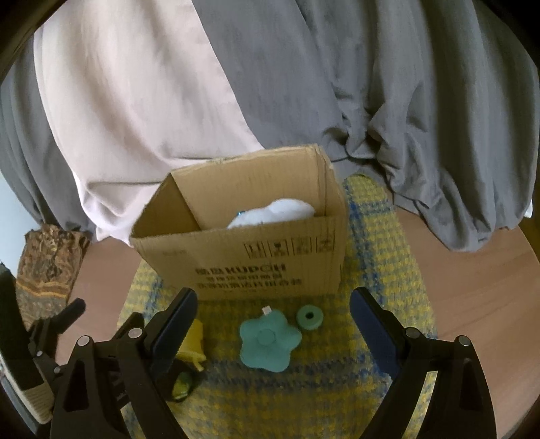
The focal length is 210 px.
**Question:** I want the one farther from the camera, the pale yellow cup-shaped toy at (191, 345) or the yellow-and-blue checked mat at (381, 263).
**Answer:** The yellow-and-blue checked mat

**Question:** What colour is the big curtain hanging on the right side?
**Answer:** The curtain on the right is grey.

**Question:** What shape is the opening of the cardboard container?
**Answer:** Roughly rectangular

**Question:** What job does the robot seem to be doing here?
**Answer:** It seems to be picking up small toys, perhaps to put them in the cardboard box.

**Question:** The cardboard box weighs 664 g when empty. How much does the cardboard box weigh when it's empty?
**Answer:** 664 g

